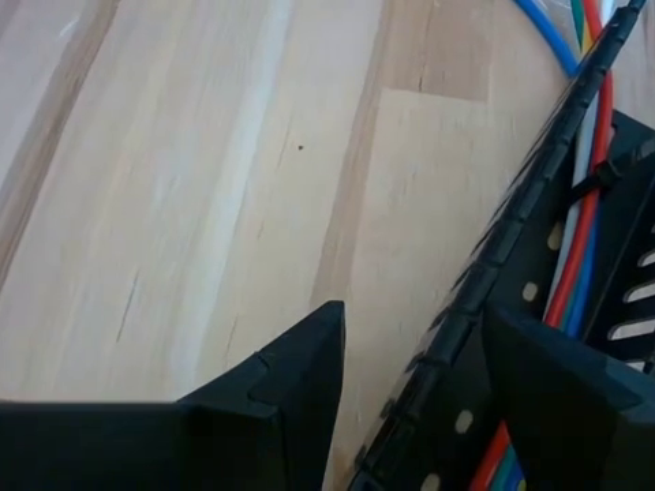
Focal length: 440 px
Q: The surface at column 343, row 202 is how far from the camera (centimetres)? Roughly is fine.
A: 16 cm
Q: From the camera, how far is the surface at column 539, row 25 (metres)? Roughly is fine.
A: 0.19 m
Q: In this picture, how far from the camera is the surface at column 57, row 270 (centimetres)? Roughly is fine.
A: 16 cm
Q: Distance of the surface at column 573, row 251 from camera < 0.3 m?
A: yes
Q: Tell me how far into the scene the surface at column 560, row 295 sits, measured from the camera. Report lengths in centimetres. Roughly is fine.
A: 14 cm
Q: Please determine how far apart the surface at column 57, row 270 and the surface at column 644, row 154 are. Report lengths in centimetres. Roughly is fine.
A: 21 cm
